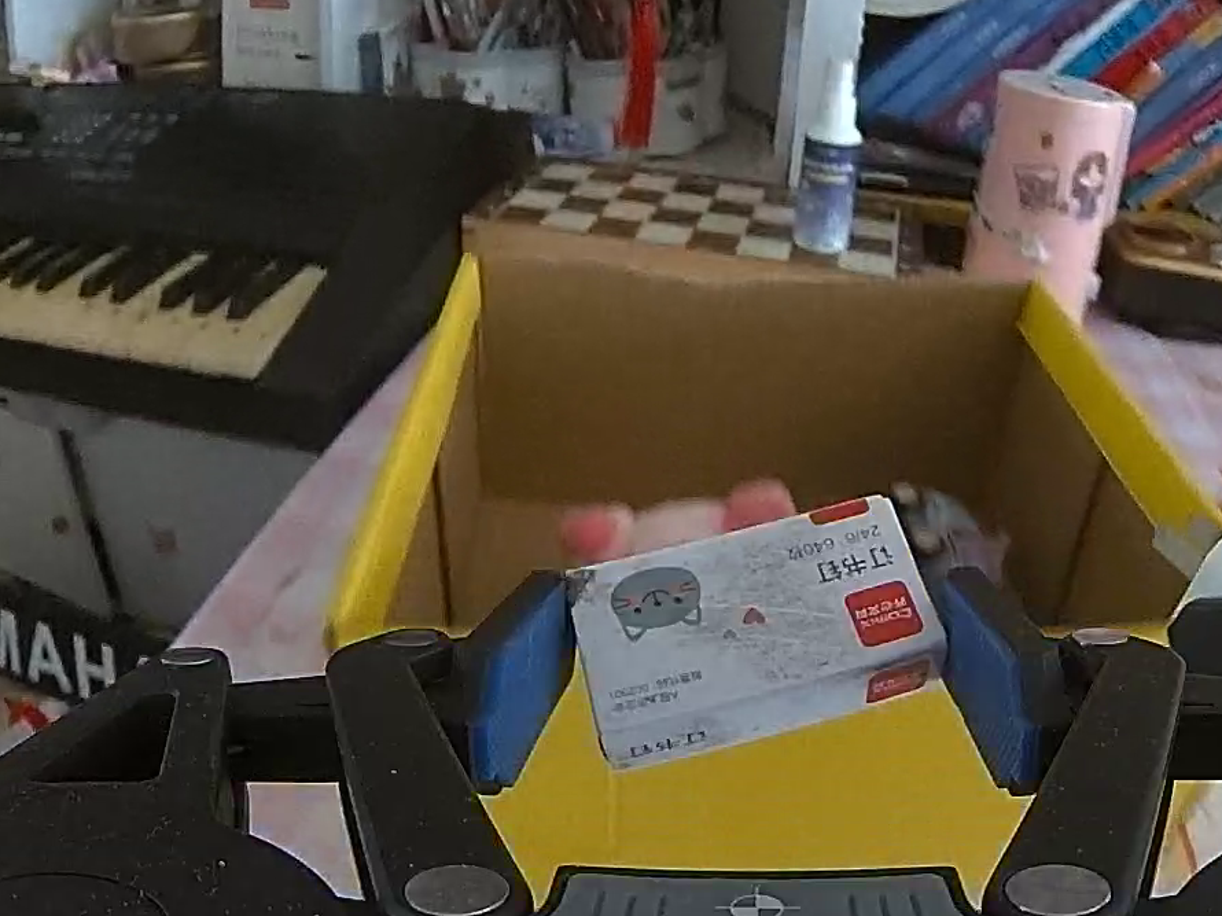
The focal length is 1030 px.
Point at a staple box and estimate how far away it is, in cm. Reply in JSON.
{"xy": [757, 632], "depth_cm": 13.5}
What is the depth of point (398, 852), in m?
0.063
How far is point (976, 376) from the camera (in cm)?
42.8
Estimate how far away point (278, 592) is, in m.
0.367
